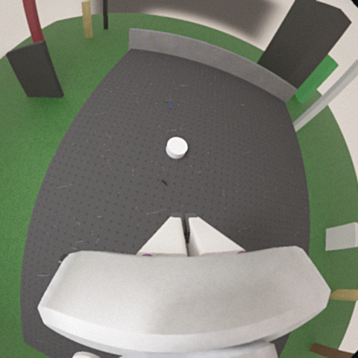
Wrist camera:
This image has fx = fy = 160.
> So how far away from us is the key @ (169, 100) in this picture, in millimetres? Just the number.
437
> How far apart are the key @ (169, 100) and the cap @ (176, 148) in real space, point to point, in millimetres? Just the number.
181
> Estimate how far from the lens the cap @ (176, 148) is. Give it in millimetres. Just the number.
361
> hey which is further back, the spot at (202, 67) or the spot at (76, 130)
spot at (202, 67)
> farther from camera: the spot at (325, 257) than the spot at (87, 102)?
Yes.
